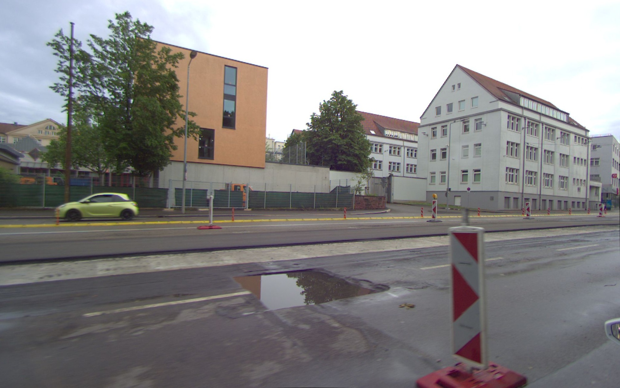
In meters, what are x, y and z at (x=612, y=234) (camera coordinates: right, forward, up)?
(12.87, 13.65, -1.58)

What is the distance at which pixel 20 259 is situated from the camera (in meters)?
6.59

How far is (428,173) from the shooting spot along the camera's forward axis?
183 ft

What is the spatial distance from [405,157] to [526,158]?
30951mm

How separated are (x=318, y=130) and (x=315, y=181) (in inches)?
555

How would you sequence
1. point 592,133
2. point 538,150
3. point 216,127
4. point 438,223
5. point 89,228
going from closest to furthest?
point 89,228, point 438,223, point 216,127, point 538,150, point 592,133

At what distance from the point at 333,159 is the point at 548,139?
3710cm

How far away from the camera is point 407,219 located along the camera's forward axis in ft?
62.1

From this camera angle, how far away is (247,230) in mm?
11655

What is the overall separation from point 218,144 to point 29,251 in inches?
979

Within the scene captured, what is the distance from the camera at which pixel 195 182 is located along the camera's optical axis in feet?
99.2

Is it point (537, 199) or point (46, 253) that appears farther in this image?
point (537, 199)

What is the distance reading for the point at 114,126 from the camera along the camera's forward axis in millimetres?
21949

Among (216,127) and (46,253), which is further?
(216,127)

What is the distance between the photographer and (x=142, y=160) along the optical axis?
22649 mm

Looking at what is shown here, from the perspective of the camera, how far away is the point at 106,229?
1172 cm

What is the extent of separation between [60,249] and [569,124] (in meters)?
75.8

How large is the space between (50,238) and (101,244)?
1988 millimetres

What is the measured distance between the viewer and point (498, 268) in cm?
699

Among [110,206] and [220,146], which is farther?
[220,146]

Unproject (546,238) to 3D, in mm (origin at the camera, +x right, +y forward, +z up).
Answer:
(8901, 12089, -1547)

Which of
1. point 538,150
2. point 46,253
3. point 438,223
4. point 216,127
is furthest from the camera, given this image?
point 538,150

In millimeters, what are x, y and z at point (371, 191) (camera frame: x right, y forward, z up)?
(7651, 41363, 655)
